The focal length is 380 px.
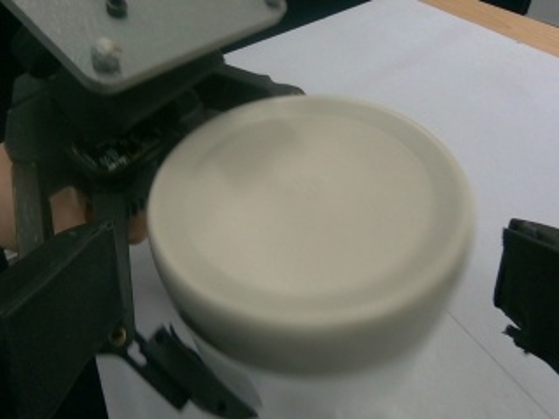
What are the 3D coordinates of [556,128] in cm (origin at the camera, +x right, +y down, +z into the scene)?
(24.0, -7.0, 33.1)

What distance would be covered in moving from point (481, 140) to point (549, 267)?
0.953 ft

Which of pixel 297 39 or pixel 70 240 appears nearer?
pixel 70 240

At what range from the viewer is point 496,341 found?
0.713ft

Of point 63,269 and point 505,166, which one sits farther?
point 505,166

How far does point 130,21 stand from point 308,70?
0.375 m

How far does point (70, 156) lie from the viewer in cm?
11.1

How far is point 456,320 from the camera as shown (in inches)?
8.96

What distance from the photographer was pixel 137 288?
0.866 feet

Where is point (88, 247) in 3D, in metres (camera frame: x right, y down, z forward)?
(-0.037, 0.007, 0.072)

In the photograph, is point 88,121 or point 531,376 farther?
point 531,376

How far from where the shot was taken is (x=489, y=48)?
428 mm

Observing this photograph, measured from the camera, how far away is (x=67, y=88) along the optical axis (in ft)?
0.324

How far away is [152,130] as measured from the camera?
0.120 metres

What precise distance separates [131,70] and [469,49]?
1.490 ft

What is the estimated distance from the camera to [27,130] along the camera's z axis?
0.352 ft
